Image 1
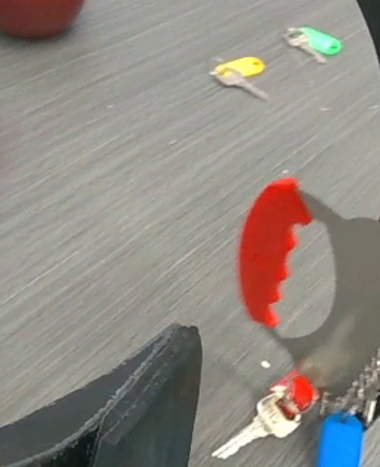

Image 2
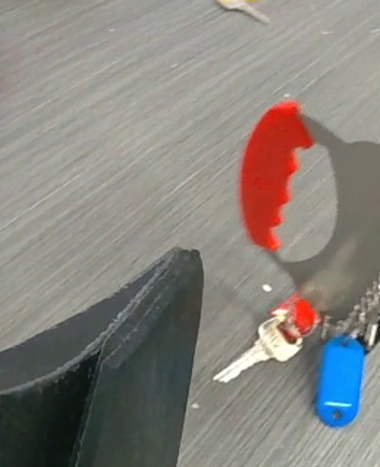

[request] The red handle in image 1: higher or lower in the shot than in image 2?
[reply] lower
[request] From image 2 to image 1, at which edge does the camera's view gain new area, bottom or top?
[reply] top
